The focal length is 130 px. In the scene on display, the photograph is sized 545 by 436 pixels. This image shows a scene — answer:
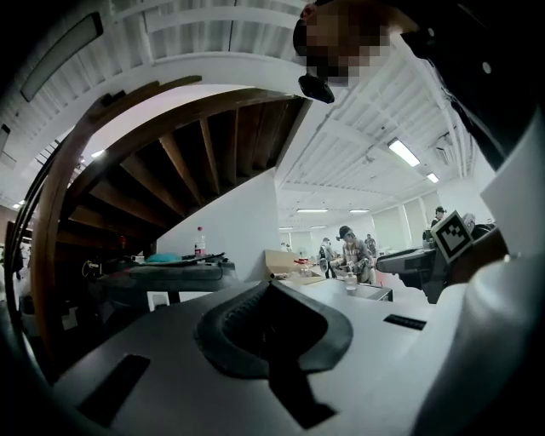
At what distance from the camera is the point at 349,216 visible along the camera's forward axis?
17.259 feet

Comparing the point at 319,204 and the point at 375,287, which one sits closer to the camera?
the point at 375,287

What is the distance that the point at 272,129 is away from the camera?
1.256 m

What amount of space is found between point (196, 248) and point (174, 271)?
0.991 feet

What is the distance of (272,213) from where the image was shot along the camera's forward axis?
1984mm

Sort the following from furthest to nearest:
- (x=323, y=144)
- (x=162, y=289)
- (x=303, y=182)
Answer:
(x=303, y=182) > (x=323, y=144) > (x=162, y=289)

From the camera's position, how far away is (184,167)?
0.951 metres

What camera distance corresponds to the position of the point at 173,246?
1.416m

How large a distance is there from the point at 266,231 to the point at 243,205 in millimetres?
505

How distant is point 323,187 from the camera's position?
10.232 feet

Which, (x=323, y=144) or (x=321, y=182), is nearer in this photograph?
(x=323, y=144)

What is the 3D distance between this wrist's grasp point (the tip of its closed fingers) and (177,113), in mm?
975

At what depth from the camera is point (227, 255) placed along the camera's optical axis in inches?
64.06

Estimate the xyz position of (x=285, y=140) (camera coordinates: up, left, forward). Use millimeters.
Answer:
(1060, -228, 1603)

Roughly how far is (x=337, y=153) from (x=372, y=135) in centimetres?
64.9

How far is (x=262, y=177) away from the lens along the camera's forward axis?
2.057 meters

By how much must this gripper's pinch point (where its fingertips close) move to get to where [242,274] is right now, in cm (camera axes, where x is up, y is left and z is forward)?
(-71.0, 36.8, 151.3)

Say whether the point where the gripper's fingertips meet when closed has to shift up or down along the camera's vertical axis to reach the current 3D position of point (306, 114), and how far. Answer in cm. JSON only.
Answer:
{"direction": "up", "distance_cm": 108.7}

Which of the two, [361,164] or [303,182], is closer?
[361,164]

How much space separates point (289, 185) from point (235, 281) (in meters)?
2.625

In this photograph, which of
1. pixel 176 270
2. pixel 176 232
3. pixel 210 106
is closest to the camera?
pixel 176 270

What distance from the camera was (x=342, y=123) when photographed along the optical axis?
1.311 metres

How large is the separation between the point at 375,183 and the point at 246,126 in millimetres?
3683

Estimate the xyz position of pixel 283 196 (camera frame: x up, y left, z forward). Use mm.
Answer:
(613, -396, 3582)

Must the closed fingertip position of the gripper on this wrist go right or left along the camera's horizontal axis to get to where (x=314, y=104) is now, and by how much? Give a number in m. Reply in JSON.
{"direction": "right", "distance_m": 0.418}

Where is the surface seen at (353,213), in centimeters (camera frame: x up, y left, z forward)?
(20.1, -369.6, 501.2)

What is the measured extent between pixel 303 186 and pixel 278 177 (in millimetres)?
1027
